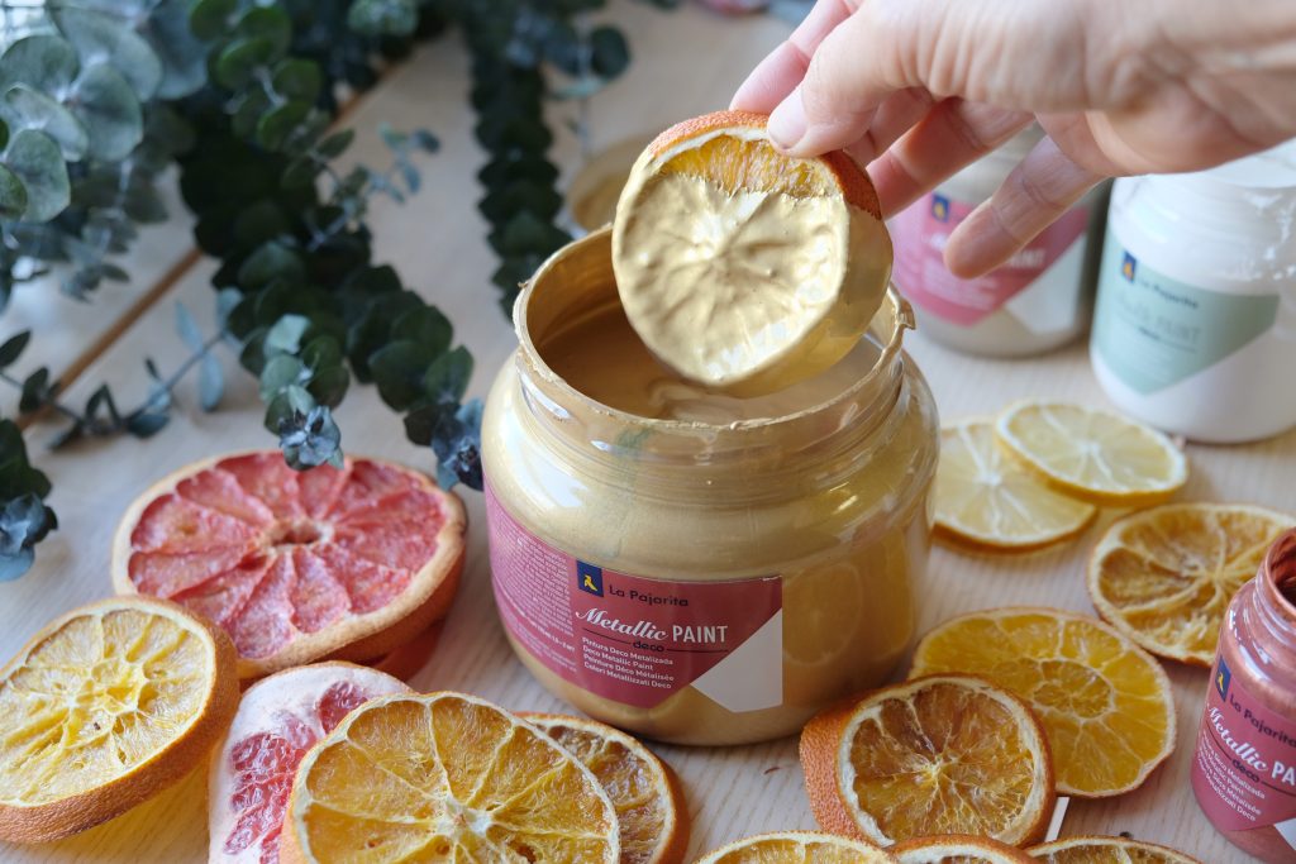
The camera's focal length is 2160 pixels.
[request] How far is the pink label located at column 637, row 625 from where the picture was taken?
[reply] 18.5in
[request] If I'm looking through this camera, how far away is the glass jar located at column 700, row 525?
[reply] 18.0in
[request] What depth would a depth sensor at the camera report for the point at column 971, row 386?
[reply] 23.6in
[request] Can you measure the jar rim located at column 537, row 366 to the pink label located at column 637, row 625?
[reply] 2.4in
[request] Would you say the jar rim located at column 537, row 366 sits under 39in away from the camera? Return a boolean.
[reply] true
[request] How far is the glass jar located at column 700, row 525 located from the point at column 1227, row 347?
[reply] 6.5in
